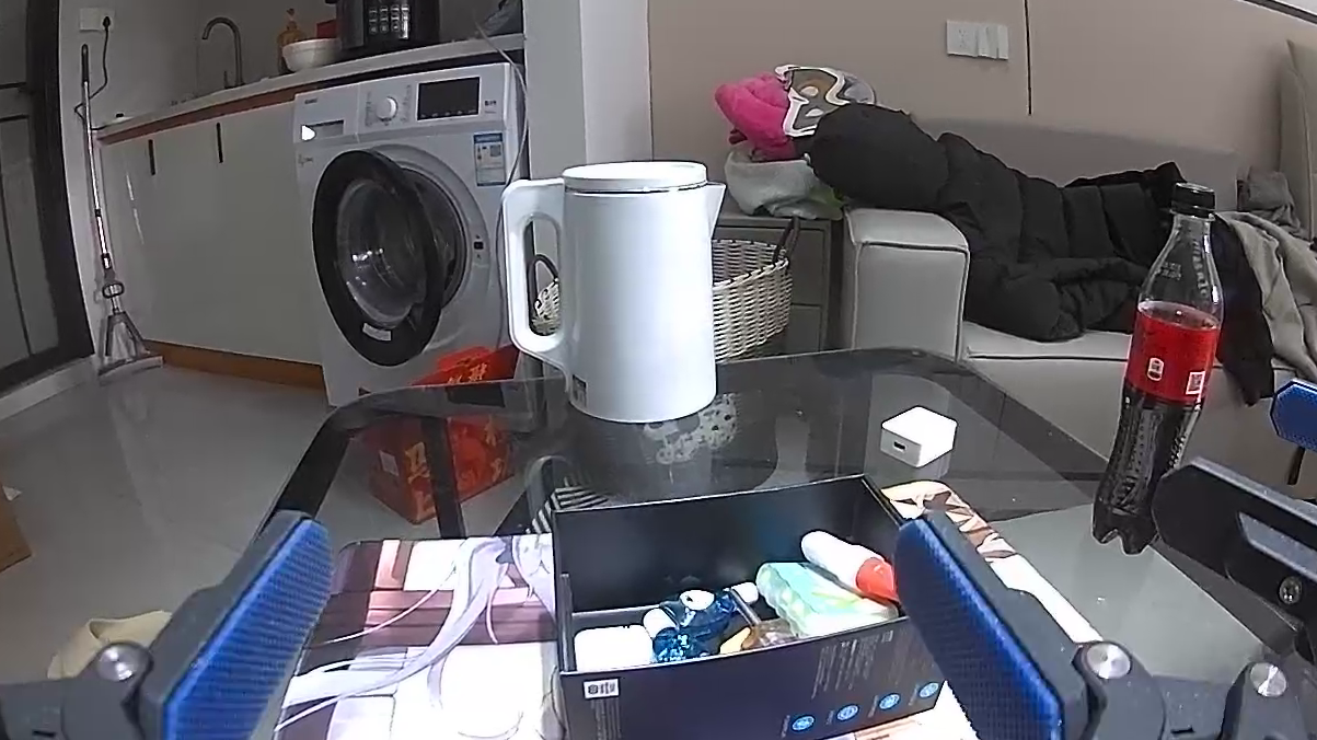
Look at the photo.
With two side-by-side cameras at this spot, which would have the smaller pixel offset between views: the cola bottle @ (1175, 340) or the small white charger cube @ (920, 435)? the small white charger cube
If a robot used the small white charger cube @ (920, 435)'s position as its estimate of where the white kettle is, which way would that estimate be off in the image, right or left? right
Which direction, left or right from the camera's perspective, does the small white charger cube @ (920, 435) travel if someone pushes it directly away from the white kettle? right
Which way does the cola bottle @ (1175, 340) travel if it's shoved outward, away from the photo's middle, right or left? right
